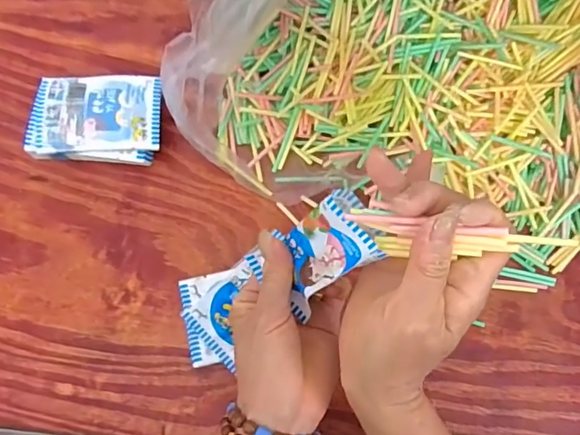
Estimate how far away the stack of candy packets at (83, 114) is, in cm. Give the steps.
Edges: (30, 112), (161, 121)
True span ≈ 11.6 cm
Span in pixels = √((161 − 30)² + (121 − 112)²) = 131 px
Focal length ≈ 490 px
Distance from the camera = focal length × true span ÷ span in pixels = 490 × 11.6 ÷ 131 = 43.4 cm
